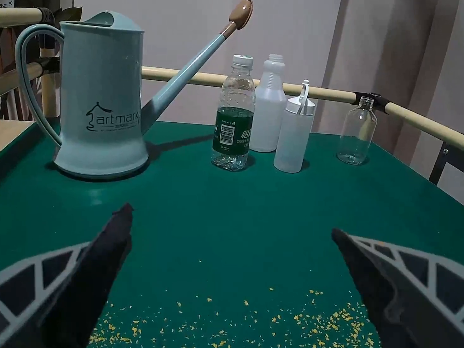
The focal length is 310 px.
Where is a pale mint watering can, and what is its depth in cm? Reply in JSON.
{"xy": [106, 122], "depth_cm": 40.0}
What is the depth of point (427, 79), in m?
1.865
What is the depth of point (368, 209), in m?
0.464
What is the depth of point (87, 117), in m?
0.391
